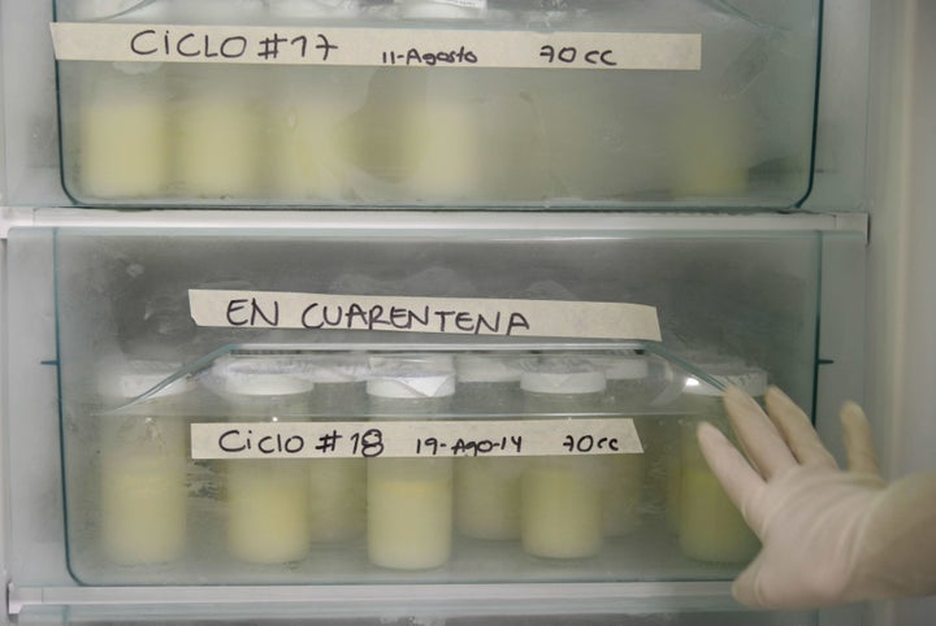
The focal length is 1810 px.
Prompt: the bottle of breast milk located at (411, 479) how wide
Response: 54 mm

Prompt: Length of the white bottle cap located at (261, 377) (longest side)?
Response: 66 mm

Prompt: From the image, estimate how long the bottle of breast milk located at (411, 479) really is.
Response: 137 mm

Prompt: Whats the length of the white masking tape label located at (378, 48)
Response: 409 mm

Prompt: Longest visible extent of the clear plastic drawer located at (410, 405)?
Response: 489 mm

